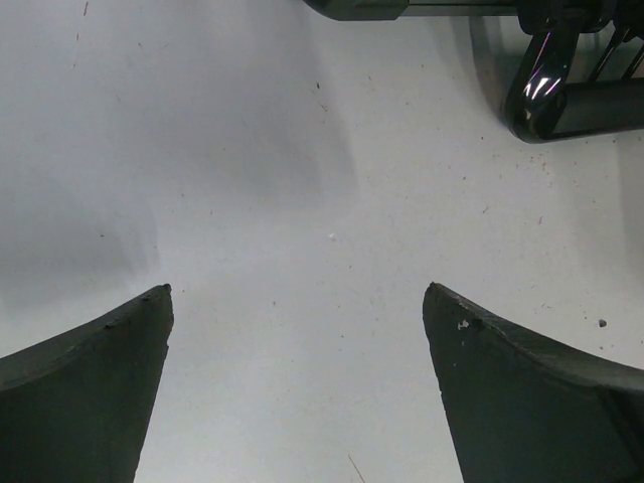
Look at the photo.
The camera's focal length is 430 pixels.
Operator: Give me the depth of the spot at pixel (1, 336). Use a full sentence.
Robot: Along the camera's viewing axis, the spot at pixel (1, 336) is 14.1 centimeters out.
Operator: Which object has the greater depth, the spot at pixel (12, 136) or the spot at pixel (258, 318)? Use a full sentence.
Robot: When the spot at pixel (12, 136) and the spot at pixel (258, 318) are compared by camera distance, the farther is the spot at pixel (258, 318).
Operator: What is the depth value of the spot at pixel (160, 247)? Use a full sentence.
Robot: The spot at pixel (160, 247) is at a depth of 15.9 centimeters.
Operator: Tell me how far into the scene the spot at pixel (363, 369) sits, measured from the camera. Use a full sentence.
Robot: The depth of the spot at pixel (363, 369) is 19.4 centimeters.
Operator: How far off is the spot at pixel (216, 336) from whoever took this picture? Use a full sentence.
Robot: In camera coordinates, the spot at pixel (216, 336) has a depth of 16.9 centimeters.
Operator: Estimate the distance that separates the spot at pixel (160, 247) and the spot at pixel (258, 318). Use a full sentence.
Robot: Between the spot at pixel (160, 247) and the spot at pixel (258, 318), the distance is 4.8 centimeters.
Operator: How far is the spot at pixel (522, 87) from me, looking through this camera? Use a full sentence.
Robot: Along the camera's viewing axis, the spot at pixel (522, 87) is 19.0 centimeters out.
